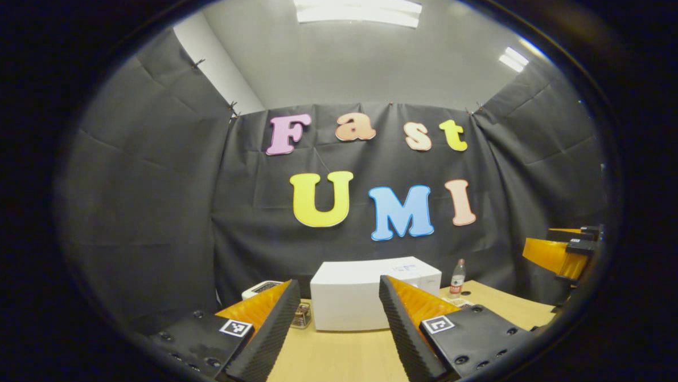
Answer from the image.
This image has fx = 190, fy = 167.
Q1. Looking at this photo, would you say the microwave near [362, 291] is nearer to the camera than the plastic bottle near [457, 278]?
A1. Yes

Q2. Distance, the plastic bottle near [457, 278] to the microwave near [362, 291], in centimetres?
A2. About 50.7 centimetres.

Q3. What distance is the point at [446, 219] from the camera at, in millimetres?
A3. About 933 millimetres from the camera.

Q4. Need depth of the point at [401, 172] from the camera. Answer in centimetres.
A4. 103.3 centimetres.

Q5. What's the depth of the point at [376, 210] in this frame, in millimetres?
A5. Its depth is about 968 millimetres.

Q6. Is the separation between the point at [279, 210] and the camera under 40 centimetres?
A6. No

